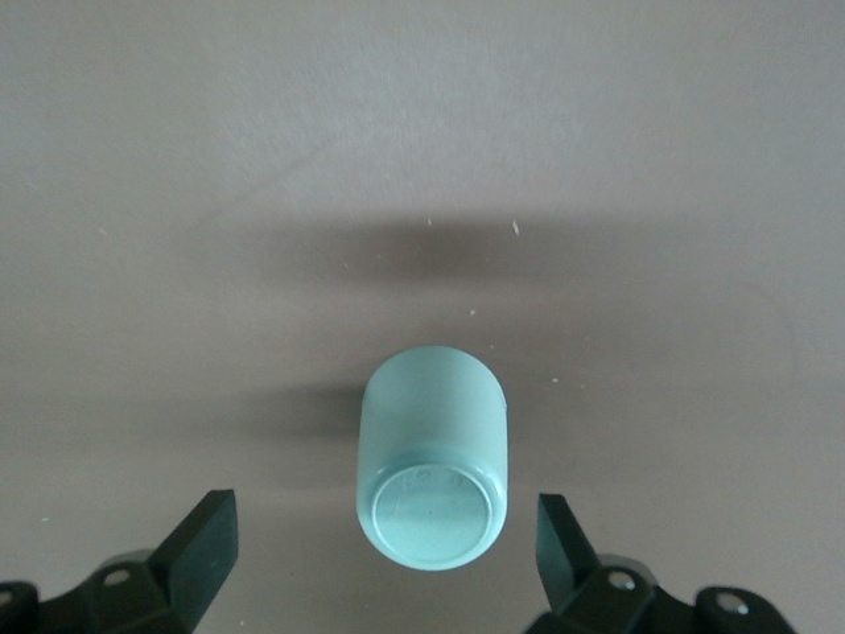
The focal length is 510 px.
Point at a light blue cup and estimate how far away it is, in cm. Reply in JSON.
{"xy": [432, 445], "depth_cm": 18.7}
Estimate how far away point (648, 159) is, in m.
0.23
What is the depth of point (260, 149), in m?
0.23
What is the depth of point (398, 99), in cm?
22.4
